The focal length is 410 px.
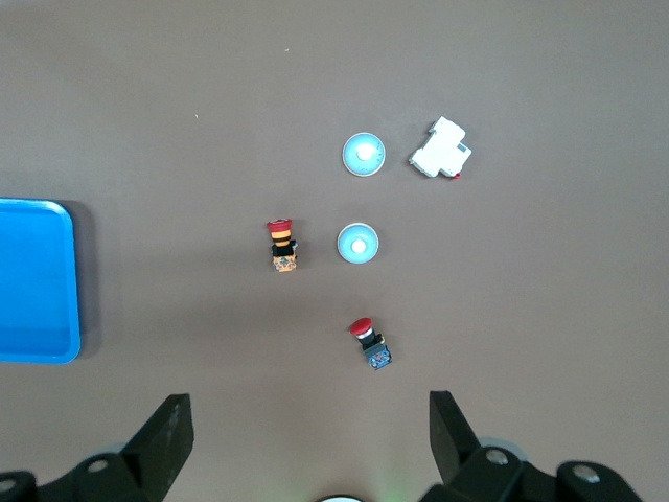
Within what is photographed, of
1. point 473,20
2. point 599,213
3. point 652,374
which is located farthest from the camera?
point 652,374

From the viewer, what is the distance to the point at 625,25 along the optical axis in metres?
0.577

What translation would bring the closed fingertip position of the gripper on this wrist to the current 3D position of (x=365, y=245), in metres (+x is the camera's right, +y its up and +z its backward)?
(0.053, 0.071, -0.444)

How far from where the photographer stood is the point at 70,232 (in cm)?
61.2

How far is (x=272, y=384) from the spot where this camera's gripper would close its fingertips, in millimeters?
554

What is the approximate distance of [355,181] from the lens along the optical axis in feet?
2.051

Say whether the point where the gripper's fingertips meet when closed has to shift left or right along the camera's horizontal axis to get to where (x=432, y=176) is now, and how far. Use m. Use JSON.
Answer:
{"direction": "right", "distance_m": 0.151}

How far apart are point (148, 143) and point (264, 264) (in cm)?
25.6

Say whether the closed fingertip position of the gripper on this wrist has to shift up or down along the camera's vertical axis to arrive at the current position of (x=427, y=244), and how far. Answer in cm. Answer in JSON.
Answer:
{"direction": "up", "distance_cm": 7.3}

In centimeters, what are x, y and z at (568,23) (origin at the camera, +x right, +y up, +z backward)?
(33.4, 33.1, -57.8)

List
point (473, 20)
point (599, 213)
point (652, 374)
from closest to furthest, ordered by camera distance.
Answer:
1. point (473, 20)
2. point (599, 213)
3. point (652, 374)

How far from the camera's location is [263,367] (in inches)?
26.74

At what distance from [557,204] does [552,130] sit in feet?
0.370

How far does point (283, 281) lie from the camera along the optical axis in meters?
0.653

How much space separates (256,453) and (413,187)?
52.9 centimetres

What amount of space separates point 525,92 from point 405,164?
0.673ft

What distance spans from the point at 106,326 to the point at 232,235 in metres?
0.268

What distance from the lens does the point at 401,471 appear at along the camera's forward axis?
709mm

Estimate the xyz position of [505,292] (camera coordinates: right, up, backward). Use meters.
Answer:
(0.271, -0.064, -0.649)

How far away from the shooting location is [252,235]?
2.104 ft

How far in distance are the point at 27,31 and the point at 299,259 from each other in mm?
524

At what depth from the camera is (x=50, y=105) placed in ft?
2.005

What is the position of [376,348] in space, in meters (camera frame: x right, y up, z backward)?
(0.063, -0.152, -0.640)

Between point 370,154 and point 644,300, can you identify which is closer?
point 370,154

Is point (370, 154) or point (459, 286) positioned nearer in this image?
point (370, 154)

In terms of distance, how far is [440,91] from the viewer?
59.9 cm
